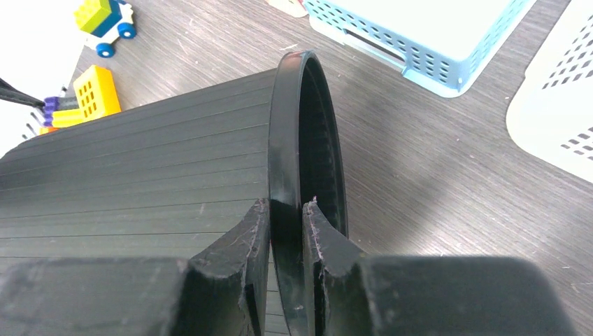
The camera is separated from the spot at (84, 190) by 18.8 cm.
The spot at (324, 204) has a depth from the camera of 27.0 cm.
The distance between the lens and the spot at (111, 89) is 54.1 cm.
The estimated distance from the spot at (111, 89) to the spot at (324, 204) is 48.0 cm.
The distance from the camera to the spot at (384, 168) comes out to 34.2 cm.
